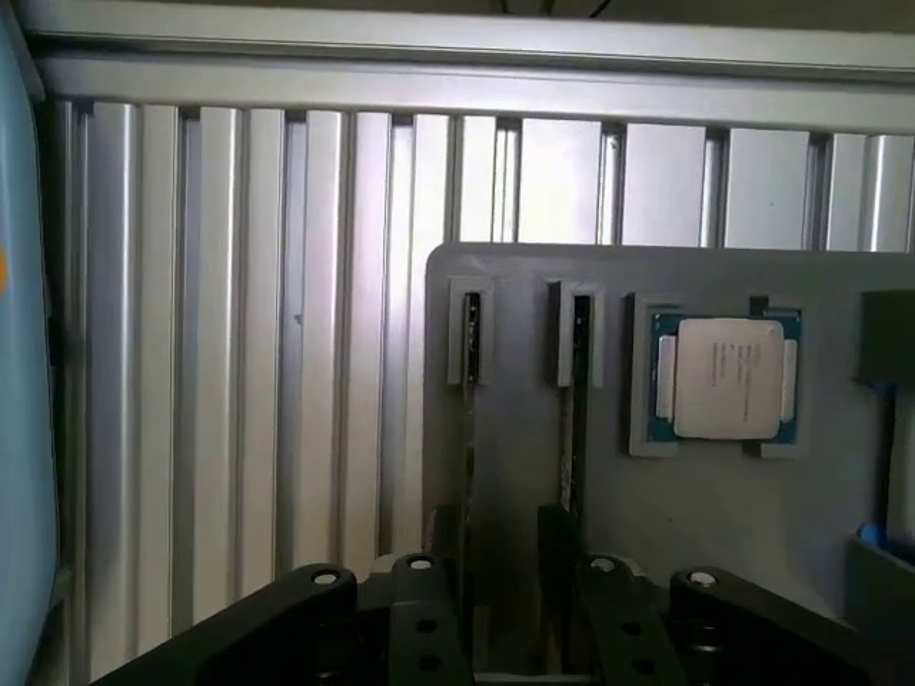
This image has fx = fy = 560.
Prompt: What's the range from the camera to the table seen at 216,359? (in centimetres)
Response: Approximately 21.5 cm.

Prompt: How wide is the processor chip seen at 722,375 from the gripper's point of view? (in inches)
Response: I'd estimate 1.5 in.

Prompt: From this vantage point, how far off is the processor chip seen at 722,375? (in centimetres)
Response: Somewhere near 19.4 cm.

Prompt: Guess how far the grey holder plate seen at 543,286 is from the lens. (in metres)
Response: 0.206 m.

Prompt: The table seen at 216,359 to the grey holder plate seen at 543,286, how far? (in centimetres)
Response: I get 12.7 cm.

